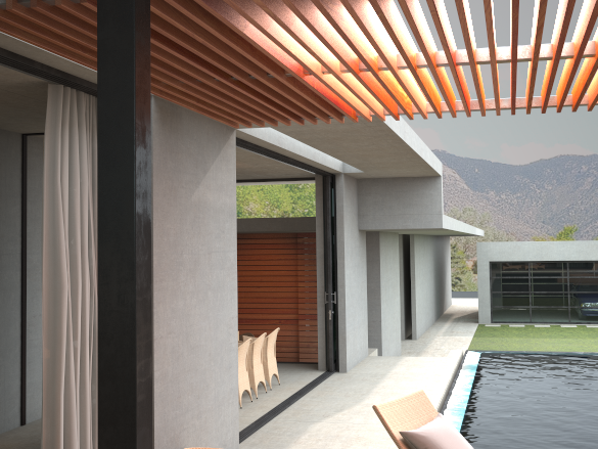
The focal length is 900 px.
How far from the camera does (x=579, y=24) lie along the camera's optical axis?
4.60m

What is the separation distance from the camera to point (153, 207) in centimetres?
692

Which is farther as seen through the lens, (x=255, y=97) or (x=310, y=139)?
(x=310, y=139)

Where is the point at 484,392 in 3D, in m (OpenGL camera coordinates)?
(2.60, -2.35, -12.93)

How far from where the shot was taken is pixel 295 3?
370cm

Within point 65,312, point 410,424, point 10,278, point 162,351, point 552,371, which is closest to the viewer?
point 410,424

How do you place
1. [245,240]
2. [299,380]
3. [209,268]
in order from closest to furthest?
[209,268] → [299,380] → [245,240]

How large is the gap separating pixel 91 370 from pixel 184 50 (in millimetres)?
3031

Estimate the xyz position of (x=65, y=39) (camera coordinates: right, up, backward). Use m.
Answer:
(-1.13, 0.90, -4.31)

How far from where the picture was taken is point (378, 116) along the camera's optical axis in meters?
6.95

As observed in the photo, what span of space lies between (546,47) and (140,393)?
11.0 ft

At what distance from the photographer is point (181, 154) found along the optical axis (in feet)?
24.7

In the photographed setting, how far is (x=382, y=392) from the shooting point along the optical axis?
42.4ft

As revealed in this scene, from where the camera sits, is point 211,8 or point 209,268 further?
point 209,268

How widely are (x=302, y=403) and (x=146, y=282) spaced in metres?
9.63

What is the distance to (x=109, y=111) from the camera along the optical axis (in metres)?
2.66

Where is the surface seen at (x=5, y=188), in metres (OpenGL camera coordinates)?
(-2.90, 0.35, -8.83)

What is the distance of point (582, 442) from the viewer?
968cm

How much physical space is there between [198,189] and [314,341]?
39.3ft

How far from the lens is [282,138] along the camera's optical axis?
10.9m

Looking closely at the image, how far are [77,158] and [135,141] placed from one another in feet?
13.2

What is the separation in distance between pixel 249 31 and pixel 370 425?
7.19 metres
